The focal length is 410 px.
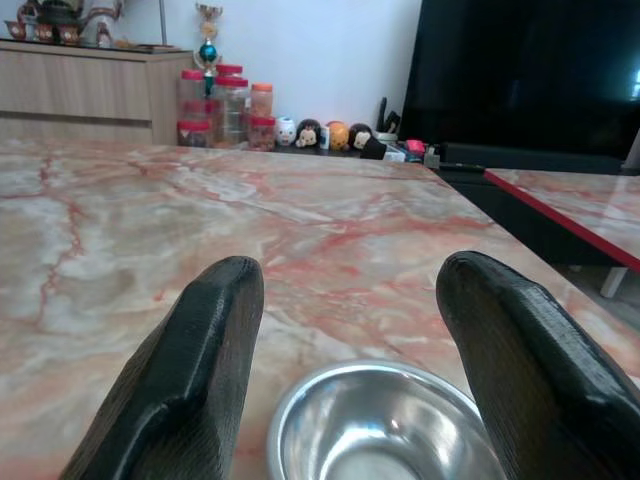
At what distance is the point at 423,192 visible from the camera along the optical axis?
73.6 cm

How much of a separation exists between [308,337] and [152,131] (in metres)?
0.991

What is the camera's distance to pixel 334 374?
246 millimetres

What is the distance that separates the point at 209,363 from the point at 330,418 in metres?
0.200

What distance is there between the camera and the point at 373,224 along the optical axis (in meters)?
0.574

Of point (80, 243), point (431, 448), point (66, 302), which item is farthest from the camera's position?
point (80, 243)

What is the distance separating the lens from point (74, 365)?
283 mm

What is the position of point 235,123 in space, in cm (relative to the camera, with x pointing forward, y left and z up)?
(141.9, 31.3, 41.2)

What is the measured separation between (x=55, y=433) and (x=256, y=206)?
0.397 meters

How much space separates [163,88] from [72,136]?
0.282 m

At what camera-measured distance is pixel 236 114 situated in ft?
4.593

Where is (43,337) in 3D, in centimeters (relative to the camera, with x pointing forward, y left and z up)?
(30.6, 21.4, -7.3)

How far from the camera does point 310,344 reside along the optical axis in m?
0.326

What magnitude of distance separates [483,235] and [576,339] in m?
0.543

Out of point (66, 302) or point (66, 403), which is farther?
point (66, 302)

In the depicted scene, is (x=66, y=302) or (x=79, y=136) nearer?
(x=66, y=302)

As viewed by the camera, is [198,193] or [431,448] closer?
[431,448]

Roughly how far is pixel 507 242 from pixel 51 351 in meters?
0.529

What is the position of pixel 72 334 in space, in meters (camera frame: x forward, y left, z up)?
(0.312, 0.196, -0.073)

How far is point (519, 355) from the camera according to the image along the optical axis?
2.64 inches

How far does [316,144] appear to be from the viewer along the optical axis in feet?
5.448

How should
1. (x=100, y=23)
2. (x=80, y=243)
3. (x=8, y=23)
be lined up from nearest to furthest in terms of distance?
(x=80, y=243)
(x=8, y=23)
(x=100, y=23)

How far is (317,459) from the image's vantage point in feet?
0.740
